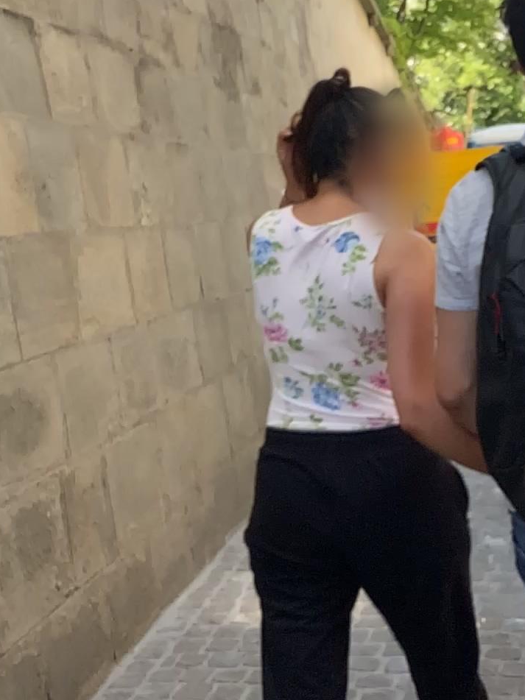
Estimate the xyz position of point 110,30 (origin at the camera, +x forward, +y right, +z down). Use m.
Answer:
(4.48, -0.57, -1.20)

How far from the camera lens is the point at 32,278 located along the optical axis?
3555 millimetres

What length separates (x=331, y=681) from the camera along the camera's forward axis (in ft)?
7.06

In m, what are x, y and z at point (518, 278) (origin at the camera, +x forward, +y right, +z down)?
(1.59, 0.35, -0.10)

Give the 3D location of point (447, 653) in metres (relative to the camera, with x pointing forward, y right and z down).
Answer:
(2.26, 0.35, 0.58)

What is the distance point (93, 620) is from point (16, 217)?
1.26m

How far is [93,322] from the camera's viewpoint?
4.00 meters

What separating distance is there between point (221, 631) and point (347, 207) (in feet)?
7.44

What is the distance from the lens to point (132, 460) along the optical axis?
430 centimetres

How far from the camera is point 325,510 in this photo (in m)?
2.08

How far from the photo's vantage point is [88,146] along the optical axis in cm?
412

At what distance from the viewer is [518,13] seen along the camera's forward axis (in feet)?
5.78

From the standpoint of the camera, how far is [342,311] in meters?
2.04

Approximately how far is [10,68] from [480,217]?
7.27 ft

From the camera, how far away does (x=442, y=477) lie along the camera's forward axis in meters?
2.10
